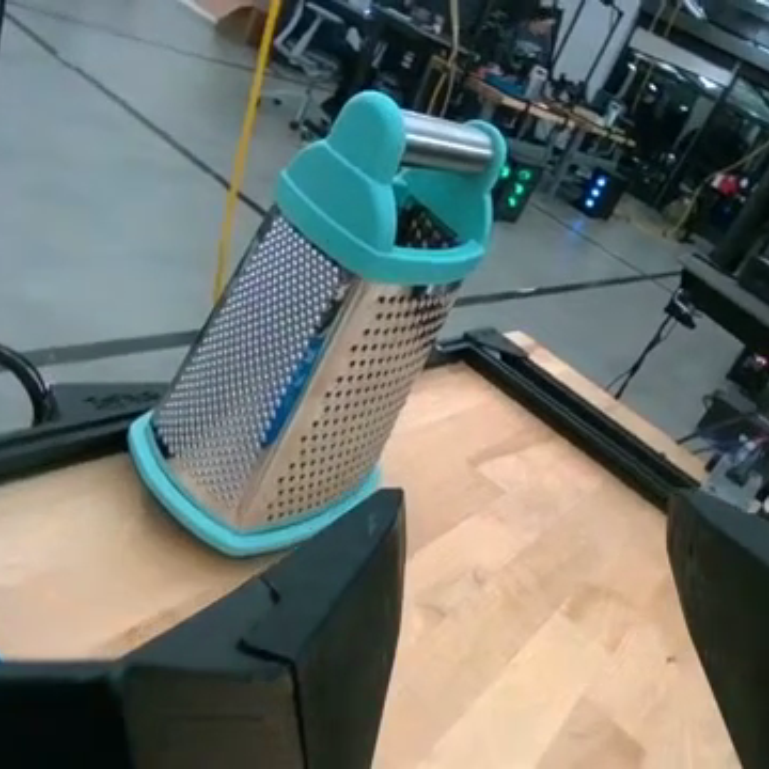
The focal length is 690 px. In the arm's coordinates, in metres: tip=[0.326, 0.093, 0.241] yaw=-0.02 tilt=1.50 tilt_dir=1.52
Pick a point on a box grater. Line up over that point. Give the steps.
Box grater: at (263, 434)
Where the gripper would land: below the image
Gap right in the image ≈ -0.059 m
Gap up in the image ≈ 0.222 m
Image right, in the arm's axes = (cos(yaw), sin(yaw)) = (cos(-0.02), sin(-0.02)) = (1.000, -0.020)
Image up, in the arm's axes = (-sin(yaw), cos(yaw)) = (0.020, 1.000)
Move = gap right × image right + gap up × image up = -0.059 × (1.000, -0.020) + 0.222 × (0.020, 1.000) = (-0.055, 0.223) m
New position = tip + move = (0.326, 0.093) + (-0.055, 0.223) = (0.271, 0.316) m
Distance to move = √((-0.055)² + 0.223²) = 0.230 m
Already lined up (within 0.02 m)? 0.230 ≥ 0.02, so no
